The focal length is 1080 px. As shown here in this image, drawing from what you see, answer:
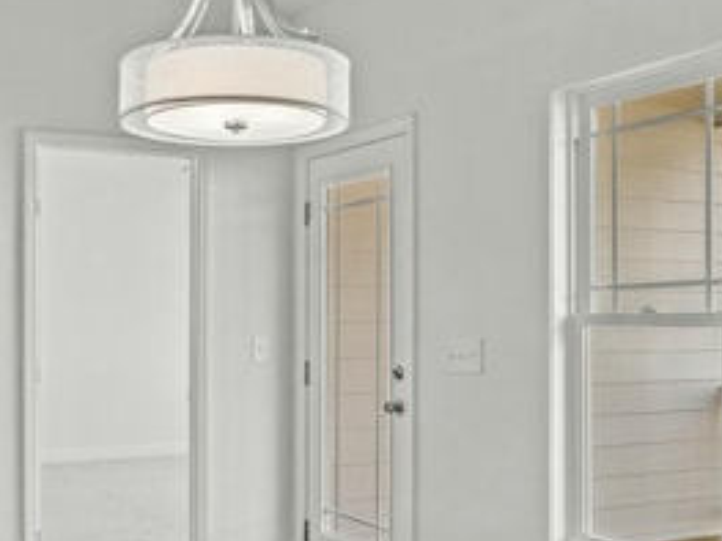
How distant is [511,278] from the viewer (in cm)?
391

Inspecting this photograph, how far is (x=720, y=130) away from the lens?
3.36 metres

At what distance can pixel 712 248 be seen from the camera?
3.36m

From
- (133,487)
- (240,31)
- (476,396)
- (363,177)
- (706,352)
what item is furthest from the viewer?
(133,487)

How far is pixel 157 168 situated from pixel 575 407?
4717mm

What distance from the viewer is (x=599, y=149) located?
12.2 feet

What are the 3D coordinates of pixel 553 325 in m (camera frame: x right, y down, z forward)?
(0.64, 0.19, 3.73)

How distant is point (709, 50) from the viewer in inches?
128

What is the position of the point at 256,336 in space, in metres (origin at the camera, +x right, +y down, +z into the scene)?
(-0.51, 0.32, 5.17)

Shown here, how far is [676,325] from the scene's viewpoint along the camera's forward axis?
3438 millimetres

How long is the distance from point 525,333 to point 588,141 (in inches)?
27.0

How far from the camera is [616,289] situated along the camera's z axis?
3655 mm

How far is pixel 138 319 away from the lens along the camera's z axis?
762cm

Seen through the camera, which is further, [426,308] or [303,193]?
[303,193]

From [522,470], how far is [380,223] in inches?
52.8

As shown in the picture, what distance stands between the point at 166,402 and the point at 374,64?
12.7 ft

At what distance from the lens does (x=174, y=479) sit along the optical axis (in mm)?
7352

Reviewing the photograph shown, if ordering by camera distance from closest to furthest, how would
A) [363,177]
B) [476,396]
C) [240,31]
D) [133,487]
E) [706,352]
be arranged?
[240,31], [706,352], [476,396], [363,177], [133,487]

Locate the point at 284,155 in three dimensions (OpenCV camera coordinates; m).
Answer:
(-0.38, -0.56, 5.28)

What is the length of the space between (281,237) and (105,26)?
1293 millimetres

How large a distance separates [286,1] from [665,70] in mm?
2249

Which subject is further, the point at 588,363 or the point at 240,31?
the point at 588,363

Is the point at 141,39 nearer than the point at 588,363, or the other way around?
the point at 588,363
